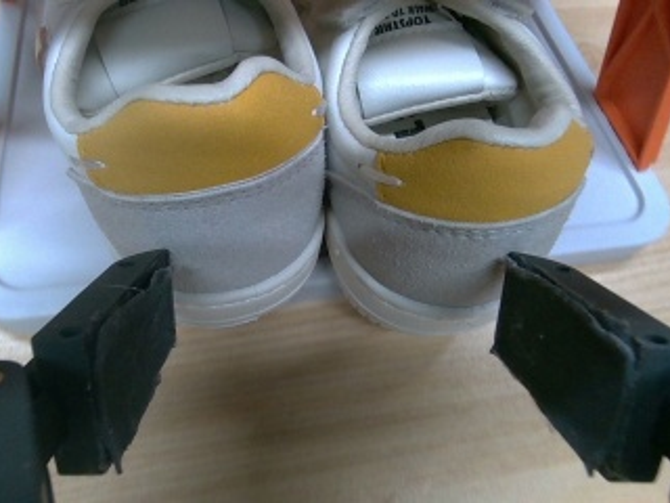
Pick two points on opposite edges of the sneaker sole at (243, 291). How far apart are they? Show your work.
True span ≈ 3.4 cm
Edge pixels: (183, 322), (316, 254)
Apparent span = √((316 - 183)² + (322 - 254)²) = 149 px
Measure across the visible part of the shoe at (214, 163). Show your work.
True span ≈ 4.5 cm
Edge pixels: (72, 163), (323, 163)
Apparent span = 323 - 72 = 251 px
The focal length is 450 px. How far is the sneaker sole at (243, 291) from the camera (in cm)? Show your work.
Depth = focal length · true span / apparent span = 450 · 3.4 / 149 = 10.3 cm
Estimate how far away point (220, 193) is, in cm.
7.8
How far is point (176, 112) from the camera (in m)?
0.069
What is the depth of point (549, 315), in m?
0.077
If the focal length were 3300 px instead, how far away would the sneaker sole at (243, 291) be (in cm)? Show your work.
Depth = focal length · true span / apparent span = 3300 · 3.4 / 149 = 75.3 cm
